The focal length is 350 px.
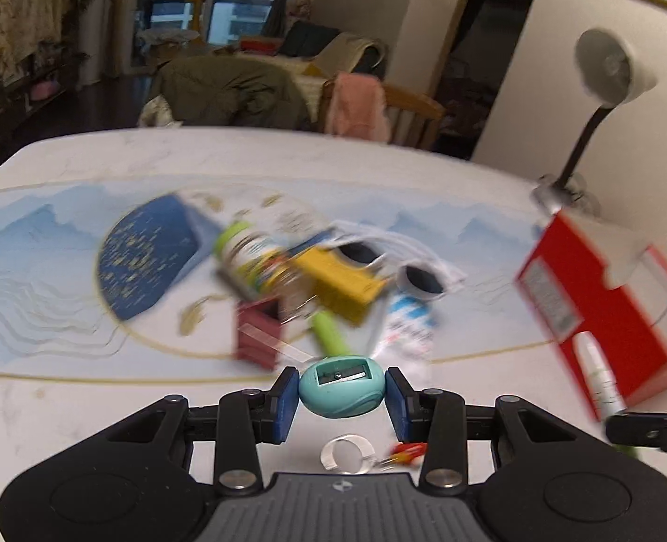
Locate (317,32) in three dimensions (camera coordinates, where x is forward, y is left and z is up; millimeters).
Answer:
(2874, 168, 2343)

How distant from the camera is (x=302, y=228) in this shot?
384mm

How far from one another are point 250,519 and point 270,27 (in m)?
5.046

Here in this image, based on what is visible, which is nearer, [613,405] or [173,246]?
[613,405]

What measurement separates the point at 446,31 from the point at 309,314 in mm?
2246

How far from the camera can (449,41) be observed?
1.801 meters

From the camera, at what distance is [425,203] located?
1.650 feet

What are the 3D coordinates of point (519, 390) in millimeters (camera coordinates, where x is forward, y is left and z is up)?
(274, -168, -107)

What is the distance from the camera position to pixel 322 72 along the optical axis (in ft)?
7.140

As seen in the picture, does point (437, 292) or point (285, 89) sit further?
point (285, 89)

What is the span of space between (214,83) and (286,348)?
1.134 m

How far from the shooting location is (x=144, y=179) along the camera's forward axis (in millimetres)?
398

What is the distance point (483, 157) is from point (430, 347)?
1.161 m

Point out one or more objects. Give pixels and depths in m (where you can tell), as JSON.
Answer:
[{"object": "teal egg-shaped pencil sharpener", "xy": [341, 392], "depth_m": 0.128}, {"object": "tube", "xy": [597, 378], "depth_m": 0.185}, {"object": "desk lamp", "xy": [608, 77]}]

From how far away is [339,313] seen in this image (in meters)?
0.293

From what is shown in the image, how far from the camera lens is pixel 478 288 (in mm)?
375

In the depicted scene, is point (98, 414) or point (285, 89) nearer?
point (98, 414)

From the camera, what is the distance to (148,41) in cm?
235.7
